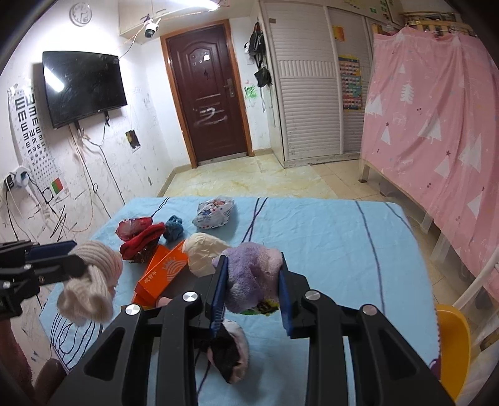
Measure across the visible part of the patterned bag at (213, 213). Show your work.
Physical size ≈ 5.1 cm
Endpoints: (196, 213), (230, 213)
Apparent size = 230 - 196 = 34 px
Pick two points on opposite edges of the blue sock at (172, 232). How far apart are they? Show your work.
Physical size ≈ 4.2 cm
Endpoints: (171, 242), (176, 215)
Apparent size = sqrt((176 - 171)^2 + (242 - 215)^2) = 27 px
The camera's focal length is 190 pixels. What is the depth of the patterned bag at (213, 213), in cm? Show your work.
Distance from the camera = focal length * physical size / apparent size = 190 * 5.1 / 34 = 28.5 cm
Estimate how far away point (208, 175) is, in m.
2.361
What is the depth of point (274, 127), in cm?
206.1
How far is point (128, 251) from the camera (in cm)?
20.6
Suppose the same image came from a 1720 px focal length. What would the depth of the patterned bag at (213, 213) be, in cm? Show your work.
Distance from the camera = focal length * physical size / apparent size = 1720 * 5.1 / 34 = 258.0 cm
